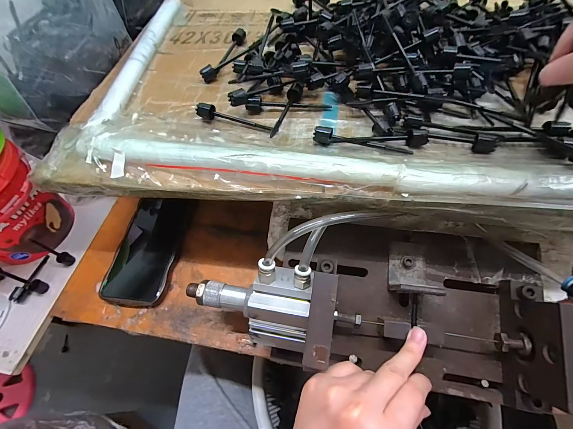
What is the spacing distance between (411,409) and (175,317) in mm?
255

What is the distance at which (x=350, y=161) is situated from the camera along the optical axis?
22.7 centimetres

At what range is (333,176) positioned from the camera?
8.92 inches

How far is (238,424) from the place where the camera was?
0.394m

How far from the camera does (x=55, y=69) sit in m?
0.329

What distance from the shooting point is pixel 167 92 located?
32.4 cm

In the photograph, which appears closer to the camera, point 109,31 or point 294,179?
point 294,179

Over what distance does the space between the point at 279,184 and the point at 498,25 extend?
0.973ft

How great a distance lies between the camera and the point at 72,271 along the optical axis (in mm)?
370

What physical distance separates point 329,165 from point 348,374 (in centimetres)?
16.2

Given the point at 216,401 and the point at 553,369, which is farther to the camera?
the point at 216,401

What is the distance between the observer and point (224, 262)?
355 millimetres

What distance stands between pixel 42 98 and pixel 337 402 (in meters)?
0.427

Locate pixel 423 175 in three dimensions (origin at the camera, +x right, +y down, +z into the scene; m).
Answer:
(0.106, -0.031, 0.215)

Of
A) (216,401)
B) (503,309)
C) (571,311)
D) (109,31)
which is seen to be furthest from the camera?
(216,401)

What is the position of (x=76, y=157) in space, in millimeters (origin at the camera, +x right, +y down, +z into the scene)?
(-204, -56, 272)

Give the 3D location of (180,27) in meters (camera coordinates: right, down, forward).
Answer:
(-0.153, -0.271, 0.403)

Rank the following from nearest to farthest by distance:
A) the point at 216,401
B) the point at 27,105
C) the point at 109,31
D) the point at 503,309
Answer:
1. the point at 503,309
2. the point at 27,105
3. the point at 109,31
4. the point at 216,401

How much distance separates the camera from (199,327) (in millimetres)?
316

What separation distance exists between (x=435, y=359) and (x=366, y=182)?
18.0 centimetres

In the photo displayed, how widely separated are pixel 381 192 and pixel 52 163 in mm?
316

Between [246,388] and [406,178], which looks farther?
[246,388]

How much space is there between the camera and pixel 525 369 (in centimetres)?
22.3
